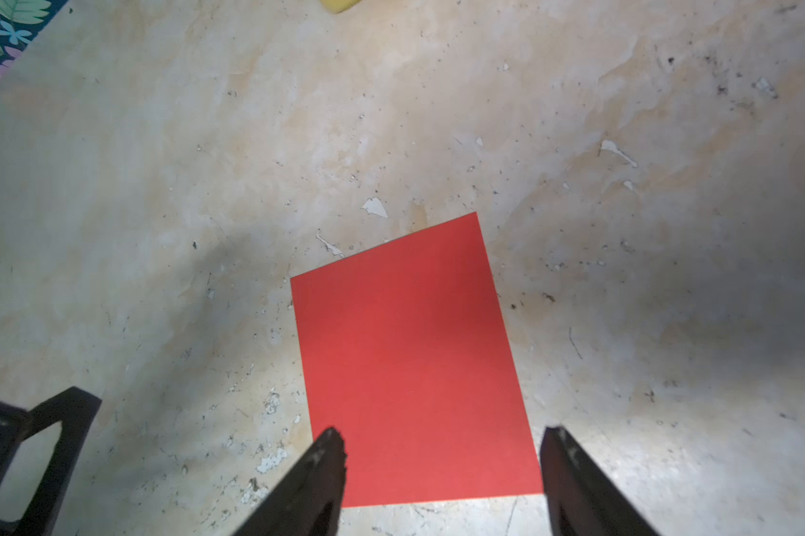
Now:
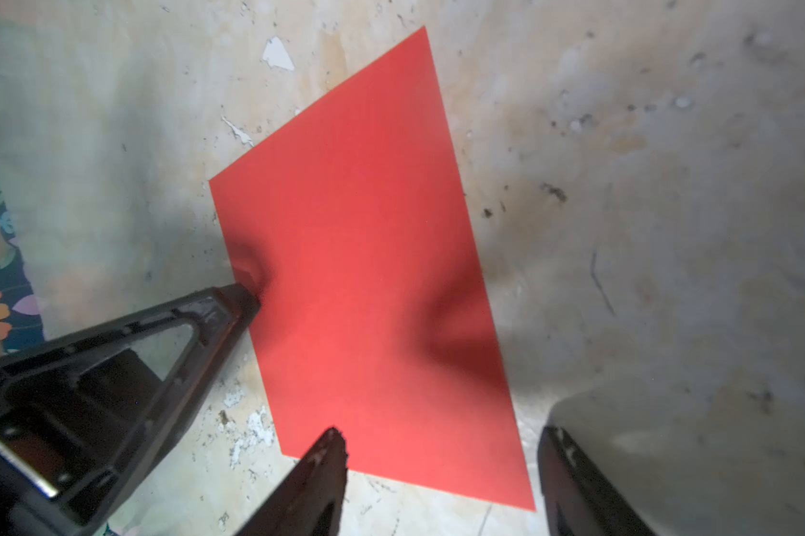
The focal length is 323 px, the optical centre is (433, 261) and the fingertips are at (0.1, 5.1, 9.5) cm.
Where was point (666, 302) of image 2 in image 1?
[605, 351]
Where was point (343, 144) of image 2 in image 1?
[419, 263]
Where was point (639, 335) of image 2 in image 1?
[595, 369]
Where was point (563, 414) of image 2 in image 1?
[561, 420]
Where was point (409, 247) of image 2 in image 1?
[461, 324]
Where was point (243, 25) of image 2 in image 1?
[350, 187]
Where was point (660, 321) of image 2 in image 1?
[603, 361]
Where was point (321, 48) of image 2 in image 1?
[410, 210]
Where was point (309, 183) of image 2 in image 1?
[388, 284]
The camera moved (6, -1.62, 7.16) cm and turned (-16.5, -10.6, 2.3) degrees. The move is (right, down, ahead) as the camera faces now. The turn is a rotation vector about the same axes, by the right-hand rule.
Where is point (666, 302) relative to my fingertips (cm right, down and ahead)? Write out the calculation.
Match in image 1: (605, 351)
Lens distortion: small, but non-square pixels can throw off triangulation
Depth ≈ 7.7 cm
Right of the camera = (x - centre x) * depth / focal length = (666 - 433) * 7.7 / 323 = 5.6 cm
Down from the camera = (y - centre y) * depth / focal length = (302 - 261) * 7.7 / 323 = 1.0 cm
From the fingertips = (right, down, depth) - fingertips = (5.6, 1.0, 7.7) - (0.1, 5.1, 9.5) = (5.5, -4.1, -1.8) cm
Between the fingers? no
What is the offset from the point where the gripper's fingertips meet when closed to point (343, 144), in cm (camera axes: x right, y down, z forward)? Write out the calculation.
Match in image 1: (419, 263)
Lens distortion: small
Corrected for the turn = (419, 263) rotated by (16.5, 10.6, -2.3) degrees = (478, 166)
Shift in x = 478 - 343 = 135 px
Pixels from centre = 478 - 433 = 45 px
Depth = (focal length * move right - pixels from centre * move ahead) / shift = (323 * 6 - 45 * 7.16) / 135 = (1938 - 322.2) / 135 = 1615.8 / 135 = 12.0 cm
Right of the camera ≈ -3.4 cm
Down from the camera ≈ -4.1 cm
From the fingertips = (right, down, depth) - fingertips = (-3.4, -4.1, 12.0) - (0.1, 5.1, 9.5) = (-3.5, -9.2, 2.5) cm
Between the fingers? no
